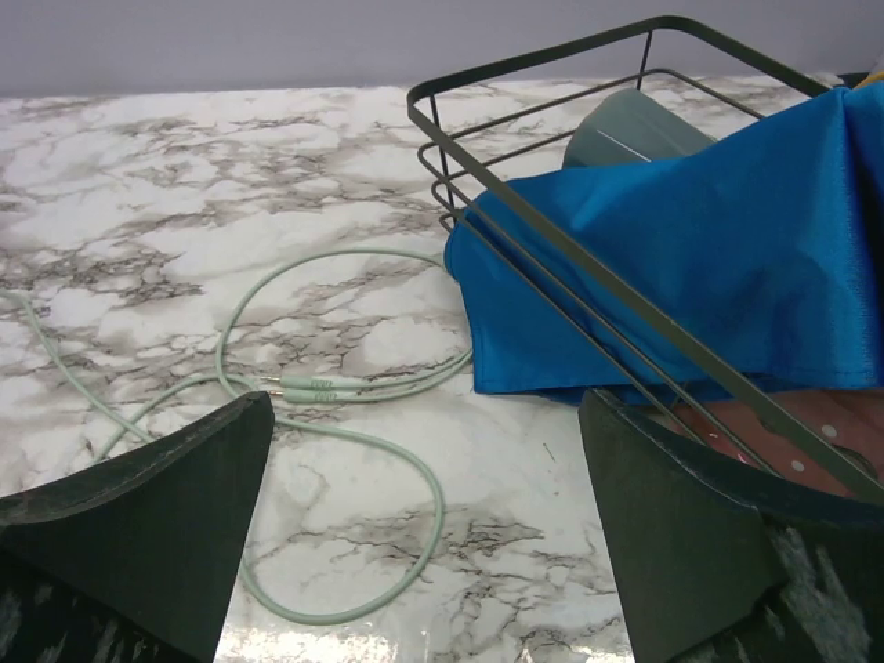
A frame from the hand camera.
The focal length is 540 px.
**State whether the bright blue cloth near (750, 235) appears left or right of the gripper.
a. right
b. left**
a. right

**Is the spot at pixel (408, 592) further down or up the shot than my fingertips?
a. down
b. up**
a. down

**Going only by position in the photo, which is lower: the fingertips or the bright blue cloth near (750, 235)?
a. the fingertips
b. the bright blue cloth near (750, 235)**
a. the fingertips

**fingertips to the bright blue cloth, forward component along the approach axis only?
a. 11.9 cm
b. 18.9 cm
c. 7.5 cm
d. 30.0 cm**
c. 7.5 cm

